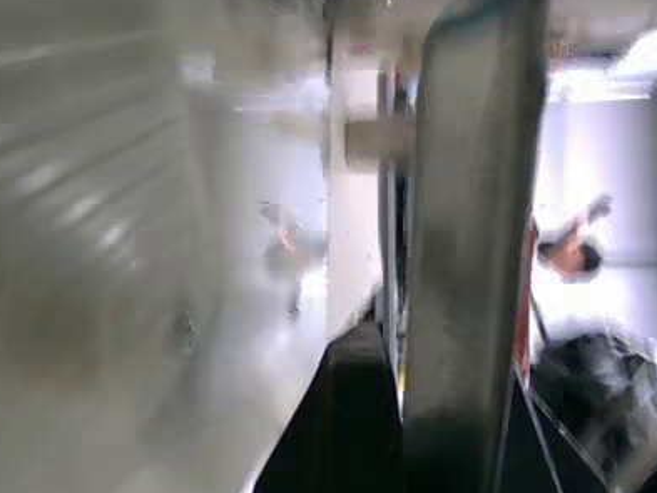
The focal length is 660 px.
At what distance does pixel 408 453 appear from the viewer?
6.2 cm

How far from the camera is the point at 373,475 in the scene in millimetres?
62

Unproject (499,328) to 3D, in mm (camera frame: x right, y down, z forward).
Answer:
(14, 7, 55)

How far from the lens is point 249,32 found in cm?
23.7

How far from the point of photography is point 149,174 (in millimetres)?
174

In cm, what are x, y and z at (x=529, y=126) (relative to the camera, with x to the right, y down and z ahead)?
(1.7, -1.0, 5.5)

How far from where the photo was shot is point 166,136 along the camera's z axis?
182mm

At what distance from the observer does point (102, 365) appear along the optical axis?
0.520 feet

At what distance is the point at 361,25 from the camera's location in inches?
13.88

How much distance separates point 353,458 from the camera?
6.4 centimetres

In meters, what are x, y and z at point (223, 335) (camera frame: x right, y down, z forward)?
(-0.035, 0.030, 0.223)

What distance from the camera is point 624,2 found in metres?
0.315
